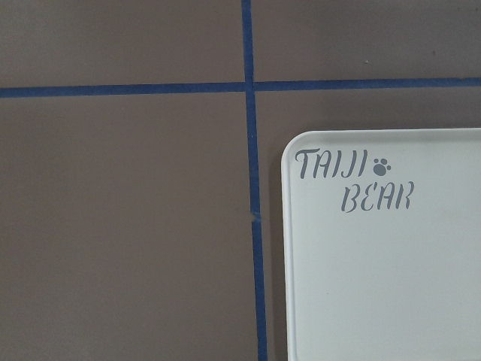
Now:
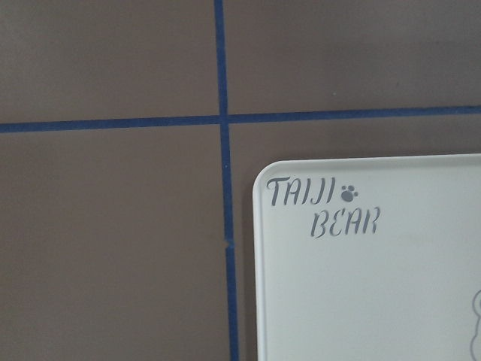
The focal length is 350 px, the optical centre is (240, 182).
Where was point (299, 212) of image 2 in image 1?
[329, 185]
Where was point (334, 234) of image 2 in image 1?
[366, 209]
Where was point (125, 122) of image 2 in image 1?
[145, 88]
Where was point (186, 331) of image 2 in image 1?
[209, 308]
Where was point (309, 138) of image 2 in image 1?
[340, 107]
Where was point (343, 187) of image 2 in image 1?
[376, 160]
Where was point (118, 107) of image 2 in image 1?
[138, 72]
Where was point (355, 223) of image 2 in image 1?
[388, 198]
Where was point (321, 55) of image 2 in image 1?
[353, 19]
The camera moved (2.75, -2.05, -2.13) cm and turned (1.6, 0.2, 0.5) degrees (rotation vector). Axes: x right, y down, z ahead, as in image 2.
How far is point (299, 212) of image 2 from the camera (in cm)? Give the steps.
Match in image 1: (329, 185)
Lens distortion: small
Corrected for the turn = (329, 185) rotated by (-1.6, -0.2, -0.5) degrees = (328, 194)
Shift in x = 328 - 299 = 29 px
Pixels from centre = 328 - 240 = 88 px
Depth = (focal length * move right - pixels from centre * move ahead) / shift = (350 * 2.75 - 88 * (-2.13)) / 29 = (962.5 - (-187.44)) / 29 = 1149.94 / 29 = 39.7 cm
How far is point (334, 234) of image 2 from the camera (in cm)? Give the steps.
Match in image 1: (366, 209)
Lens distortion: small
Corrected for the turn = (366, 209) rotated by (-1.6, -0.2, -0.5) degrees = (365, 218)
Shift in x = 365 - 334 = 31 px
Pixels from centre = 365 - 240 = 125 px
Depth = (focal length * move right - pixels from centre * move ahead) / shift = (350 * 2.75 - 125 * (-2.13)) / 31 = (962.5 - (-266.25)) / 31 = 1228.75 / 31 = 39.6 cm
